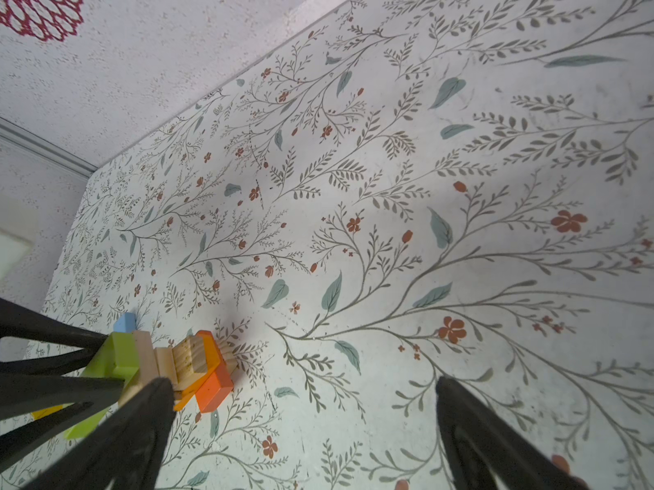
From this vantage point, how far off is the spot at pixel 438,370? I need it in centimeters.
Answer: 18.2
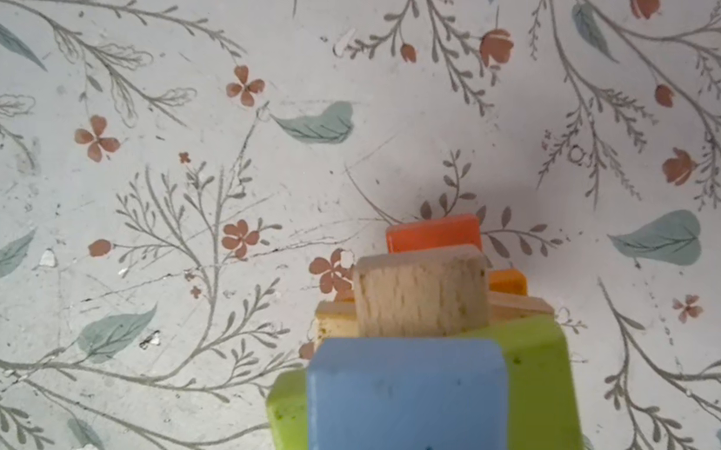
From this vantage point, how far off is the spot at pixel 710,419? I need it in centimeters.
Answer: 21.4
